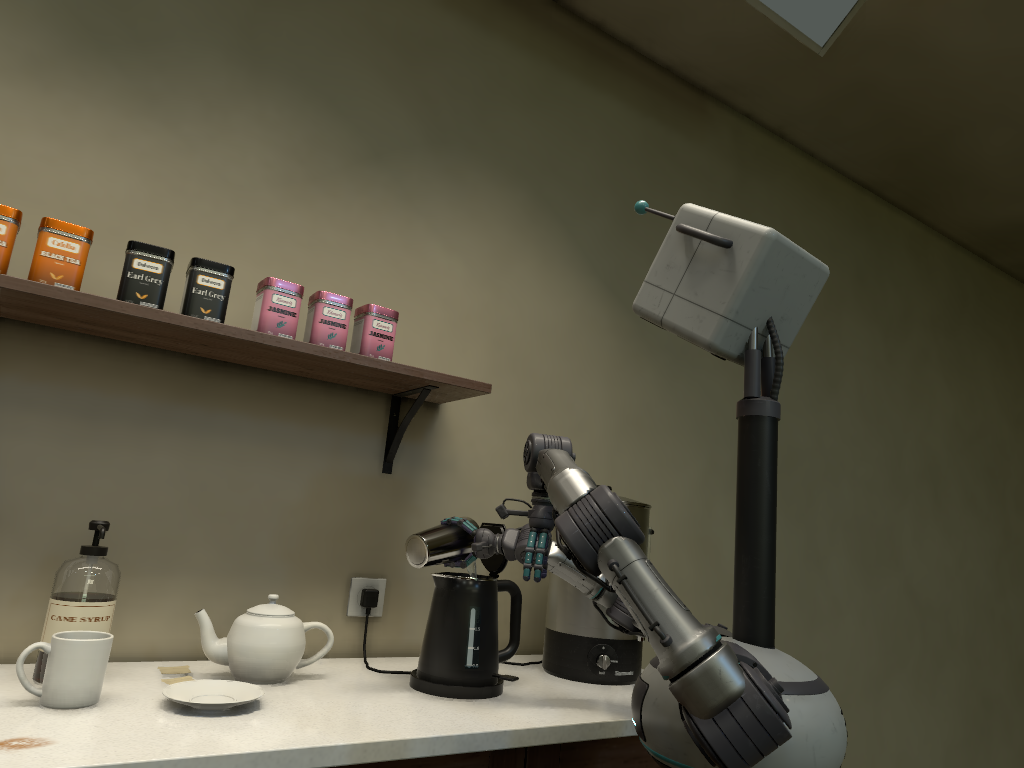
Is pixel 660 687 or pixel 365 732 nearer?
pixel 660 687

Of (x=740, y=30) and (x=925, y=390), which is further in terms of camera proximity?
(x=925, y=390)

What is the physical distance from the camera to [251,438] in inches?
58.43

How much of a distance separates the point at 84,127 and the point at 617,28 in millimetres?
1573

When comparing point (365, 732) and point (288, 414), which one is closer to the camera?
point (365, 732)

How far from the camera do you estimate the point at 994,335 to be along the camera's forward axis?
139.90 inches

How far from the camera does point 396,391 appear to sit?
162.8 cm

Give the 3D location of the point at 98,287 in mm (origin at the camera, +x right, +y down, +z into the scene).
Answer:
(-805, -188, 1360)

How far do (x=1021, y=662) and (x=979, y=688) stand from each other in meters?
0.437

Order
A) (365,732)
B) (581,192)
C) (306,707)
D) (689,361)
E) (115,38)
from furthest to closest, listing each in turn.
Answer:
(689,361) > (581,192) > (115,38) > (306,707) > (365,732)

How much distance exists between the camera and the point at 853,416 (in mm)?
2757

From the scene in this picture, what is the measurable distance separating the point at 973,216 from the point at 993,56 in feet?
3.865

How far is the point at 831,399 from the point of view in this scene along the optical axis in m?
2.687

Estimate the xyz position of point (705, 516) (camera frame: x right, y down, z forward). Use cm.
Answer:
(61.6, 42.2, 222.4)

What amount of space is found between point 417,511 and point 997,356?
3.305m

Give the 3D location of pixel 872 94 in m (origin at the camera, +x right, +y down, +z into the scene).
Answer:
(1.244, -0.999, 2.410)

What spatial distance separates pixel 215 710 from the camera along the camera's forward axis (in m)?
1.057

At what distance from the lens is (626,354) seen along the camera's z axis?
2.118 metres

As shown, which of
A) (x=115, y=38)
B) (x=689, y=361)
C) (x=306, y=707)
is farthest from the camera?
(x=689, y=361)

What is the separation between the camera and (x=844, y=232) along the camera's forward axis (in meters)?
2.883

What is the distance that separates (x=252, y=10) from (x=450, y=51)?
520mm

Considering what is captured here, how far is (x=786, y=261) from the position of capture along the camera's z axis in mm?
942

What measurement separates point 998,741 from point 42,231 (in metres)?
3.948
